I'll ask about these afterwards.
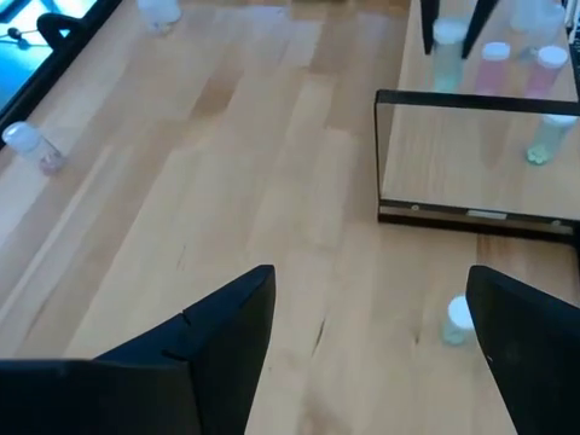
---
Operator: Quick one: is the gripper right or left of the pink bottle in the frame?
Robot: left
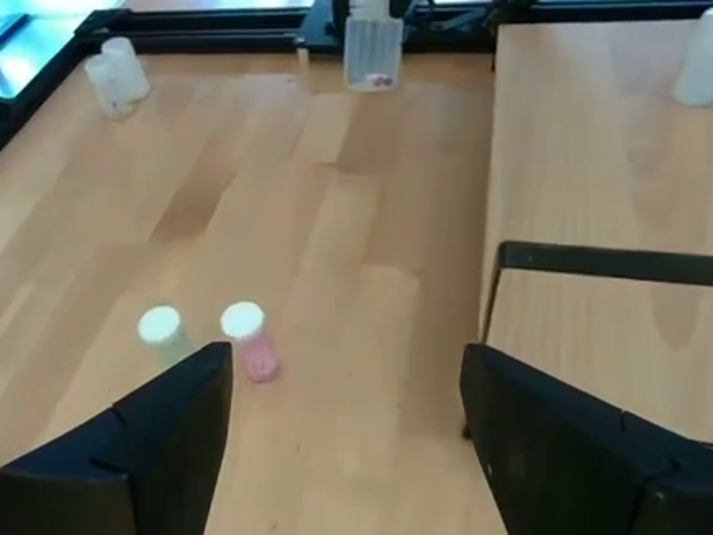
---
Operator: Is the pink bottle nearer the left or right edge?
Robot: left
